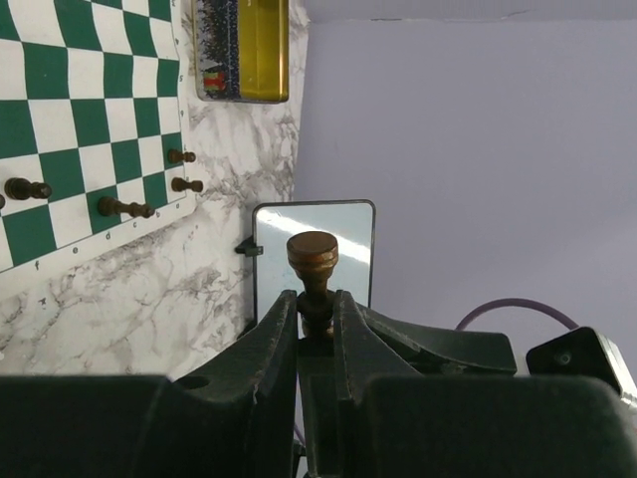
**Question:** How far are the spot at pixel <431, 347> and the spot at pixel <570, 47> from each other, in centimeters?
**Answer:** 85.5 cm

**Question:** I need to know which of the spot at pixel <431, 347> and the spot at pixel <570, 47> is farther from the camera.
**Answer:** The spot at pixel <570, 47>

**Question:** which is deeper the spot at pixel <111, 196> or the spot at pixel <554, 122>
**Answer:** The spot at pixel <554, 122>

